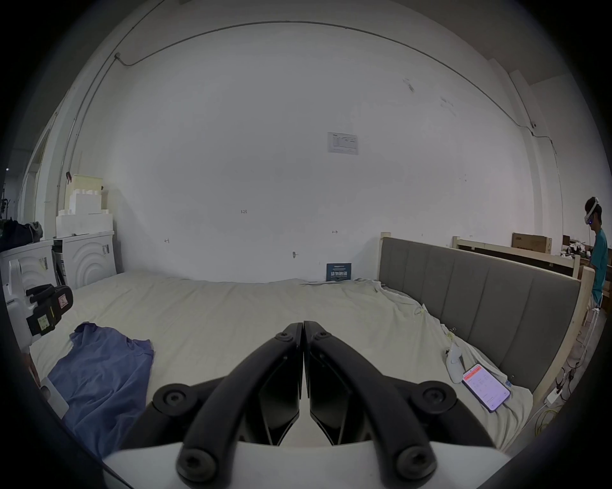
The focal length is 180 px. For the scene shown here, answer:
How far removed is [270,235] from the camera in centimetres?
118.1

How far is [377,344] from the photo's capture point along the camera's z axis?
49.7cm

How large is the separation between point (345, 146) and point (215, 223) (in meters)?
1.061

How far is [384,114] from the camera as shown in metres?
1.134

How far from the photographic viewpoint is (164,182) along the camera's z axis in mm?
1058

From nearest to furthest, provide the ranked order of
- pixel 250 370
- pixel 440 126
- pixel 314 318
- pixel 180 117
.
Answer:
pixel 250 370
pixel 314 318
pixel 180 117
pixel 440 126

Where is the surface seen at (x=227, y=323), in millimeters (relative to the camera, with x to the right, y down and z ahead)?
(-302, 300, 607)

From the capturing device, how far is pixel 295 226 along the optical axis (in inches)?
46.84

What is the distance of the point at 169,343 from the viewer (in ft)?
1.387

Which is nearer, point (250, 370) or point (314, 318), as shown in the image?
point (250, 370)

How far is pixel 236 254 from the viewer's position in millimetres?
1174

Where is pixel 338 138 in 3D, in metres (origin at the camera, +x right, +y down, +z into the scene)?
(0.230, -0.761, 1.139)

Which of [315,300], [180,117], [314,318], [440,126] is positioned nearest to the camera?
[314,318]

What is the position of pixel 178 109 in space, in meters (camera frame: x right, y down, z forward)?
(-1.074, -1.134, 0.972)

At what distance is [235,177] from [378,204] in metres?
1.016

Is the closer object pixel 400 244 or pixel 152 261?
pixel 400 244

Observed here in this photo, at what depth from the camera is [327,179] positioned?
1170mm

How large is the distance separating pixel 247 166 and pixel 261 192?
0.678ft

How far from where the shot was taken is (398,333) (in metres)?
0.536

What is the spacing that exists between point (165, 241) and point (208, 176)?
60.1 cm

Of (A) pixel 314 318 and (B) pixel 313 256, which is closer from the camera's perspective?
(A) pixel 314 318

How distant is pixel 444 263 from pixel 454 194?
1219 millimetres

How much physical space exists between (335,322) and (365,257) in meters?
0.712
